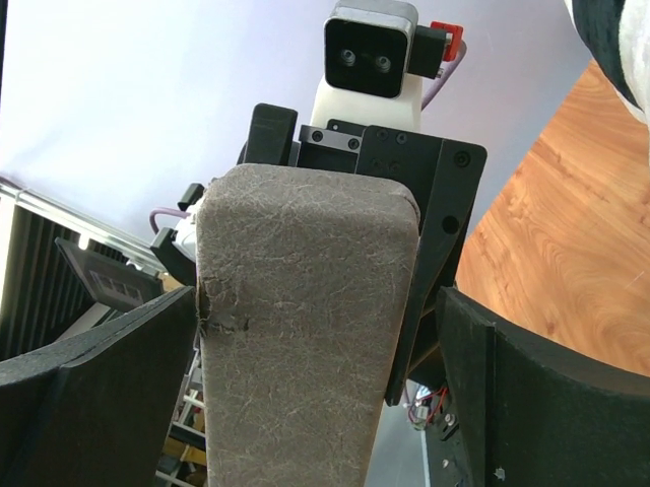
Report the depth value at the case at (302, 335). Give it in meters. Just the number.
0.142
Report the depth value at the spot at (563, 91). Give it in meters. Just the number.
0.708
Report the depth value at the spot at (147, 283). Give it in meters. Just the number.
0.893
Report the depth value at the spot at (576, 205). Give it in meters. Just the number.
0.520
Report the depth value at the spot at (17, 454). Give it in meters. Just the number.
0.067
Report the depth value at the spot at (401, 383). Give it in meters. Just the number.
0.158
